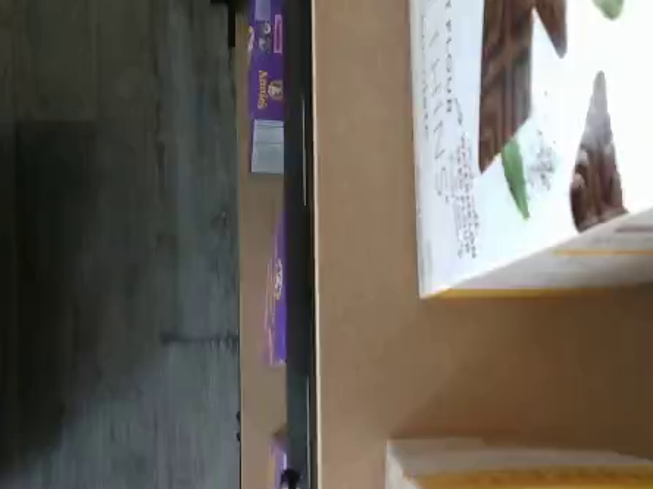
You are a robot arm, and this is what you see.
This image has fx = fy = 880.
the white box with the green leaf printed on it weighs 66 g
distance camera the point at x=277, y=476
It's roughly 0.728 m from the lens.
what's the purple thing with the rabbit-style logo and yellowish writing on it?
an annie's box
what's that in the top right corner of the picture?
a white food box with brown pictures on it
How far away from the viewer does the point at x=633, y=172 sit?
I'd say 0.120 m.
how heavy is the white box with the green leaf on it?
the white box with the green leaf weighs 66 g.
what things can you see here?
purple boxes, white boxes, tan shelves, a black strip, grey wood-look surface
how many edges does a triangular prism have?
nine
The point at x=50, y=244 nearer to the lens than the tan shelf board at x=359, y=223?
no
